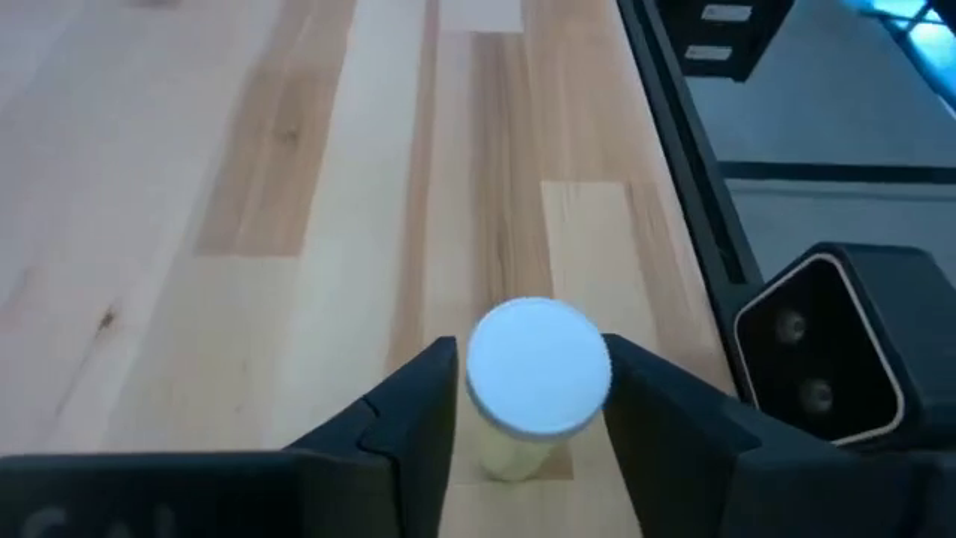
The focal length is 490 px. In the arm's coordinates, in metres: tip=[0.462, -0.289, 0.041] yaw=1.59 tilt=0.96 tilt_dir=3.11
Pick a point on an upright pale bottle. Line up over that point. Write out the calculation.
Upright pale bottle: at (534, 384)
Spot straight below the gripper: (527, 358)
Error right in the image ≈ -0.003 m
Error up in the image ≈ -0.016 m
Image right, in the arm's axes = (cos(yaw), sin(yaw)) = (cos(1.59), sin(1.59)) = (-0.019, 1.000)
Image up, in the arm's axes = (-sin(yaw), cos(yaw)) = (-1.000, -0.019)
Move = error right * image right + error up * image up = -0.003 * (-0.019, 1.000) + (-0.016) * (-1.000, -0.019) = (0.016, -0.003) m
Target = tip + move = (0.462, -0.289) + (0.016, -0.003) = (0.478, -0.292) m
Length of the move = sqrt(0.016^2 + (-0.003)^2) = 0.016 m
Lined up before the move (within 0.02 m)? 0.016 < 0.02, so yes
